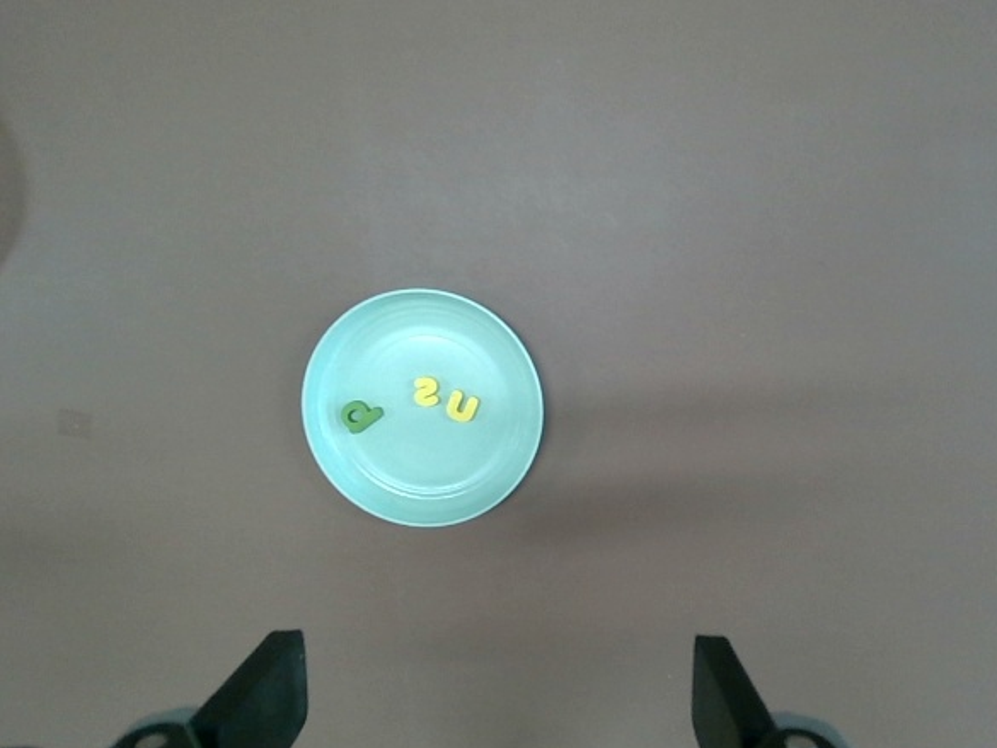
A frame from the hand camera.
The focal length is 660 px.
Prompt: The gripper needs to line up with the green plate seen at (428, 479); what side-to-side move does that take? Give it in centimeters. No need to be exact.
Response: Left by 9 cm

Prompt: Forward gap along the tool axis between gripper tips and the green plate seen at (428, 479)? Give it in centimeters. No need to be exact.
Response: 40 cm

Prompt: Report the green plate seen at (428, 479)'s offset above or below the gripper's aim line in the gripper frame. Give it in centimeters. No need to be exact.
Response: Down by 5 cm

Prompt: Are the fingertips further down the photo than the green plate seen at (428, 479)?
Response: Yes

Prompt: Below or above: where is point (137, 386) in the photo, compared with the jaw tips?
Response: Above

